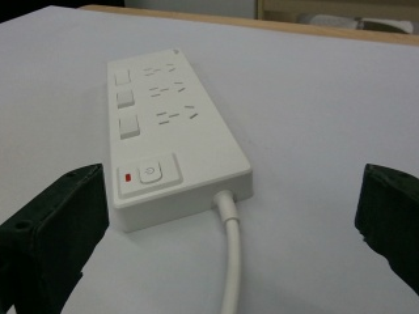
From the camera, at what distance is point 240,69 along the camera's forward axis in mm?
324

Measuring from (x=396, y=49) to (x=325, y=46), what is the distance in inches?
3.04

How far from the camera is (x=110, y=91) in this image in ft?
0.86

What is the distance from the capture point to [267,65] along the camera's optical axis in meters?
0.33

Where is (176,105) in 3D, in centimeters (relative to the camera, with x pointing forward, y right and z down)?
(23.3, -2.7, -4.2)

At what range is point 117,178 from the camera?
0.17 metres

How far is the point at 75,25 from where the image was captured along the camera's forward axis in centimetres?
51.3

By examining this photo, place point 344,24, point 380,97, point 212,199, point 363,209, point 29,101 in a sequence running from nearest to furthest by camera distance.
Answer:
point 363,209
point 212,199
point 380,97
point 29,101
point 344,24

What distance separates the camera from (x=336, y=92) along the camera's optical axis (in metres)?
0.27

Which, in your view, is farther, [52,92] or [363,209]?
[52,92]

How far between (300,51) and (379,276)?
27.7cm

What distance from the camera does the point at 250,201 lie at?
18.5cm

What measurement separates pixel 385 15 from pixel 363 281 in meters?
1.47

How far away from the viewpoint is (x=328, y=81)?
0.29 meters

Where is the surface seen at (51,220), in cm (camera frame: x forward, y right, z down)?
(6.5, -3.7, 1.5)

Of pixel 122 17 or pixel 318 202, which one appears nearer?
pixel 318 202

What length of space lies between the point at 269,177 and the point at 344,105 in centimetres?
11.4
